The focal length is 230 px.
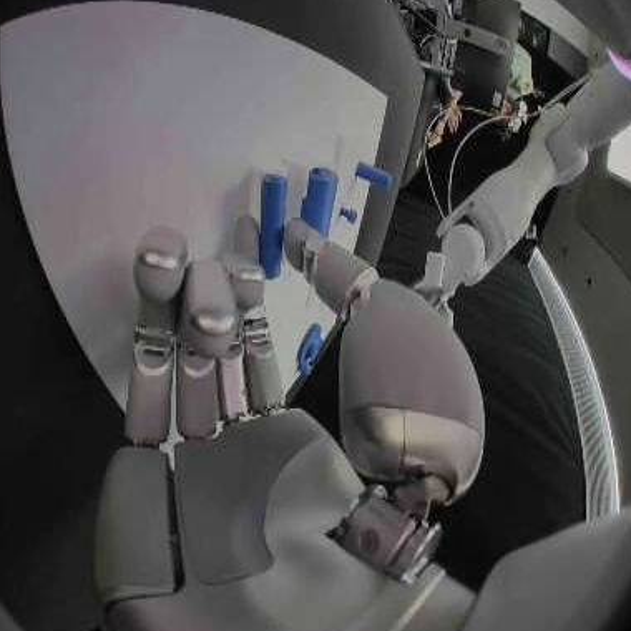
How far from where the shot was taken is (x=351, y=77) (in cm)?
16.6

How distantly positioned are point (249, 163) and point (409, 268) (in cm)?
149.1

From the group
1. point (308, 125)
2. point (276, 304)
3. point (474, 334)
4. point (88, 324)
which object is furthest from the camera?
point (474, 334)

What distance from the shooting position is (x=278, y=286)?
206 mm

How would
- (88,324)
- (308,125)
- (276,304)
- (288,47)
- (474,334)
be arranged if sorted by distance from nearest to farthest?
(88,324) < (288,47) < (308,125) < (276,304) < (474,334)

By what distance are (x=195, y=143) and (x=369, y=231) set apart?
43.9 cm

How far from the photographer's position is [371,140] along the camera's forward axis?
0.880 feet

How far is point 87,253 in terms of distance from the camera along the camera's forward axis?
0.190 ft

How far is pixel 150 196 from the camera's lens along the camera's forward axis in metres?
0.074

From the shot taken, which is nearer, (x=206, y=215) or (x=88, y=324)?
(x=88, y=324)

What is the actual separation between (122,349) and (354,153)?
0.884 ft

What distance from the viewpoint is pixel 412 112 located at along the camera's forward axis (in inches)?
17.83

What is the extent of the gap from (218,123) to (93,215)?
6.8cm

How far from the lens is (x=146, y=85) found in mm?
50

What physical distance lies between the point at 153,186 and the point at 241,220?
6.1 centimetres

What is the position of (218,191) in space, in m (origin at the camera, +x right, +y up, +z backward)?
(-0.052, 0.054, -0.106)

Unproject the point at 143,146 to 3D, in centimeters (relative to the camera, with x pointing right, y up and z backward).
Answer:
(-6.9, 5.3, -6.1)

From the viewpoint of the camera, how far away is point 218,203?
0.360 feet

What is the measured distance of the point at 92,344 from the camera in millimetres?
73

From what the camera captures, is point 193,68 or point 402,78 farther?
point 402,78

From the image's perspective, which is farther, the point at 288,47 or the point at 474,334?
the point at 474,334

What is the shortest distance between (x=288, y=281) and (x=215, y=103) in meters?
0.150

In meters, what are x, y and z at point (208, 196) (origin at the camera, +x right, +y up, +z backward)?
(-0.056, 0.050, -0.102)
